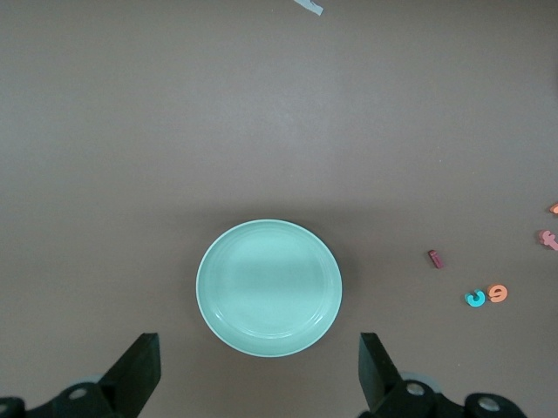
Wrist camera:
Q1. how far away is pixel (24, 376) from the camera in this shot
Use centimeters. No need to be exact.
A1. about 51 centimeters

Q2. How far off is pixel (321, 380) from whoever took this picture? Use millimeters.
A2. about 506 millimeters

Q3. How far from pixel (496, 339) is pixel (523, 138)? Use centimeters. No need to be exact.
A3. about 29 centimeters

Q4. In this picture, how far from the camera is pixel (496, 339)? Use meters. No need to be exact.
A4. about 0.49 meters

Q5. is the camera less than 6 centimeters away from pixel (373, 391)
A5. nope

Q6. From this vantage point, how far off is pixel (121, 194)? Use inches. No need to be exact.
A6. about 18 inches

